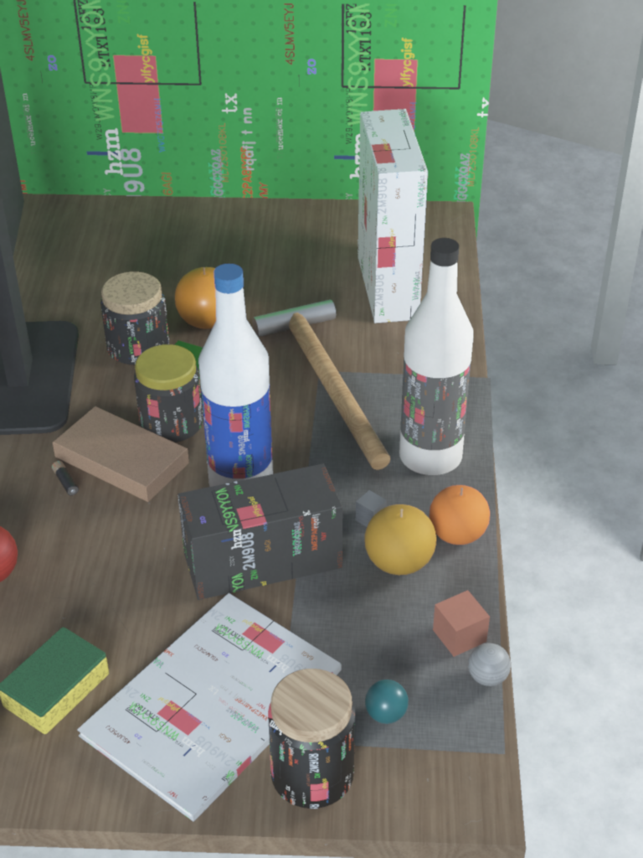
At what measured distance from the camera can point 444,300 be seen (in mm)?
1446

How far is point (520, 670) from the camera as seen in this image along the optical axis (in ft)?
7.82

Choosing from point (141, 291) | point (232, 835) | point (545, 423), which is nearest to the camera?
point (232, 835)

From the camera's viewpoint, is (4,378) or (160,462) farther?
(4,378)

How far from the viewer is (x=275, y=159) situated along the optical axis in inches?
78.85

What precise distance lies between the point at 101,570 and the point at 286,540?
217mm

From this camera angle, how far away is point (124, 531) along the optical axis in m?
1.52

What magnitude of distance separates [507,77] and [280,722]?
2.90 meters

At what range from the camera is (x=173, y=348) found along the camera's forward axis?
1611 millimetres

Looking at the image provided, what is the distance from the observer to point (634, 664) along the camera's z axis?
239.1 centimetres

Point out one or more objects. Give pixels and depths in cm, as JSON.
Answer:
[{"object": "block", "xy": [368, 507], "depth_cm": 150.8}, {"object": "jar", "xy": [133, 315], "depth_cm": 169.2}]

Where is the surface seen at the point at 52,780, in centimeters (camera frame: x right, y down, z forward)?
(-25.8, 33.6, 128.0)

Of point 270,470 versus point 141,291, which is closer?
point 270,470

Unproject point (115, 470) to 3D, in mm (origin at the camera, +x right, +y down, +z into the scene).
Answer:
(-241, 48, 1563)

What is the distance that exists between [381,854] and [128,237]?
3.446 ft

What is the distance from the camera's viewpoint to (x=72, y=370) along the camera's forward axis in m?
1.73

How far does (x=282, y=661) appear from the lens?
1.37 metres

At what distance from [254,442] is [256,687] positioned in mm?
289
